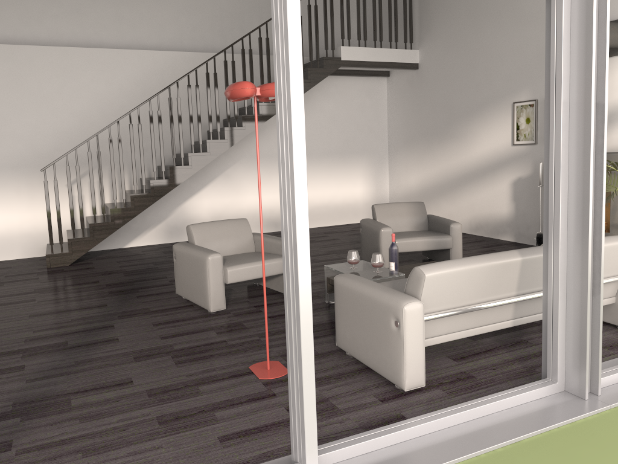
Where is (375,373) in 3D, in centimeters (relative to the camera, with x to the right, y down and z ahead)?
(41, 100, 331)

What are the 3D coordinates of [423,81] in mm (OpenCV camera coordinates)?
(1931, -2193, 9031)

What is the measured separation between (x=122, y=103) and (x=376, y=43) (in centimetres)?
489

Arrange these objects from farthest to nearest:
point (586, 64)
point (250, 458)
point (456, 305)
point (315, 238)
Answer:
1. point (315, 238)
2. point (456, 305)
3. point (586, 64)
4. point (250, 458)

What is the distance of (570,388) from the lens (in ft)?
9.53

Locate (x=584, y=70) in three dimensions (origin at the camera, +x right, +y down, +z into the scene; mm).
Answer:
(1374, -702, 2668)

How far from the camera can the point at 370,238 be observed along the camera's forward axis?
6.04 metres

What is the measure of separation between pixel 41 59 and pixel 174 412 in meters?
6.47

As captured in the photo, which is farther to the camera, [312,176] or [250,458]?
[312,176]

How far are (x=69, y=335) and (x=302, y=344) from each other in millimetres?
2872

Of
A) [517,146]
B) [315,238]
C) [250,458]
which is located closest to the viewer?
[250,458]

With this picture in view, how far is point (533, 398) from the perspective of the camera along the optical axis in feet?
9.30

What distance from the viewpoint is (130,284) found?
589cm

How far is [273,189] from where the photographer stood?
9244mm

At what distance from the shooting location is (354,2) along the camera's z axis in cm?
1071

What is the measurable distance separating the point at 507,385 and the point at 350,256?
1.83 m

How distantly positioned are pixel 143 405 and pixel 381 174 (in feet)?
25.3

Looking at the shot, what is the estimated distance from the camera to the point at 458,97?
829 cm

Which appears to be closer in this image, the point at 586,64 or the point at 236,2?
the point at 586,64

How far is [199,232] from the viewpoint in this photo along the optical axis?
5200mm

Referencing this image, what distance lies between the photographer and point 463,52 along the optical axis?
319 inches

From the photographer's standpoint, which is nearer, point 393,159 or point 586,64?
point 586,64

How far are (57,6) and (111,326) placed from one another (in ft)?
20.7
